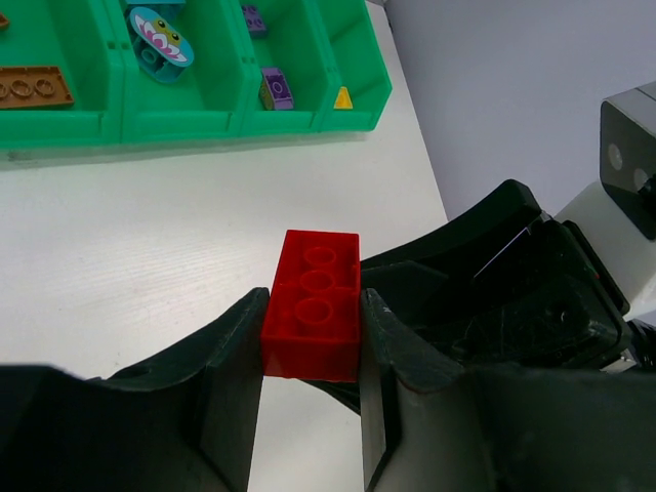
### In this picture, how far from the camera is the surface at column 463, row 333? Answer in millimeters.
149 mm.

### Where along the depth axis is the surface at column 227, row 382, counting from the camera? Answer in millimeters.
90 mm.

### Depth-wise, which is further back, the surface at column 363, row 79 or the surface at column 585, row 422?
The surface at column 363, row 79.

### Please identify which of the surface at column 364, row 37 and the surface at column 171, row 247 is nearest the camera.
The surface at column 171, row 247.

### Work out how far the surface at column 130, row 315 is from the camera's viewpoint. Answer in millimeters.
337 mm.

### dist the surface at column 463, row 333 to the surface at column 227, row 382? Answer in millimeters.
94 mm.

